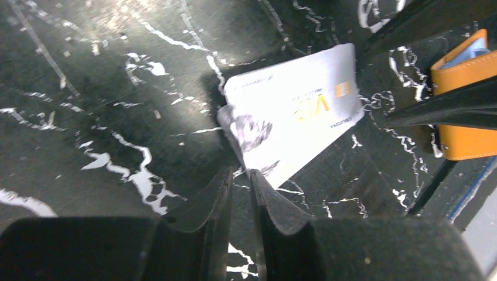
how much further does the gripper need to advance to be level with the card holder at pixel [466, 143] -> 2.8 inches
In this wrist-cam shot, is the card holder on the left or the right side of the fingers? -> right
am i left of the white VIP credit card
(Y/N) -> Y
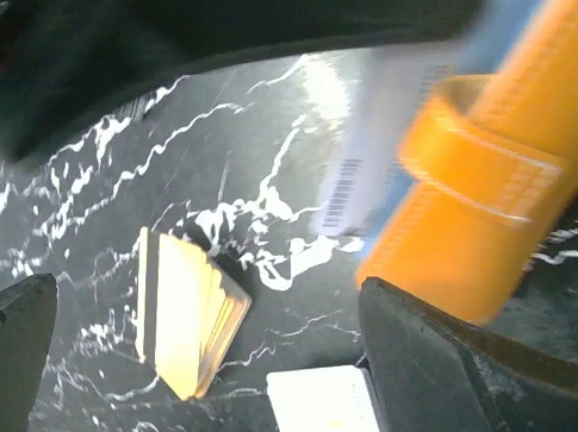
how much further does the gripper need to advance to be level with the orange card holder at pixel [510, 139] -> 0.6 inches
In this wrist-cam shot, is the orange card holder on the left or the right side of the fingers? -> right
